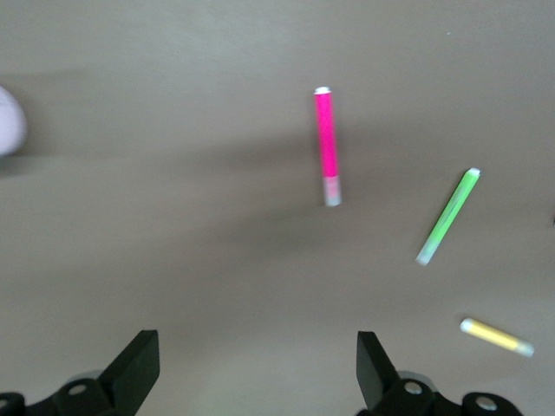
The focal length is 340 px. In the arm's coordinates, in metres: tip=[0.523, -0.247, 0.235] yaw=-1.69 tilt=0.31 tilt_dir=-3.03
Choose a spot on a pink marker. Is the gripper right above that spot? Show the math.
Pink marker: pixel (323, 94)
Going straight down, the gripper lands at: (254, 186)
Gap right in the image ≈ 0.079 m
Gap up in the image ≈ 0.098 m
Image right, in the arm's axes = (cos(yaw), sin(yaw)) = (cos(-1.69), sin(-1.69)) = (-0.119, -0.993)
Image up, in the arm's axes = (-sin(yaw), cos(yaw)) = (0.993, -0.119)
Move = gap right × image right + gap up × image up = 0.079 × (-0.119, -0.993) + 0.098 × (0.993, -0.119) = (0.088, -0.090) m
Goal = tip + move = (0.523, -0.247) + (0.088, -0.090) = (0.611, -0.337) m
Length of the move = √(0.088² + (-0.090)²) = 0.126 m
Lined up (within 0.02 m)? 0.126 ≥ 0.02, so no
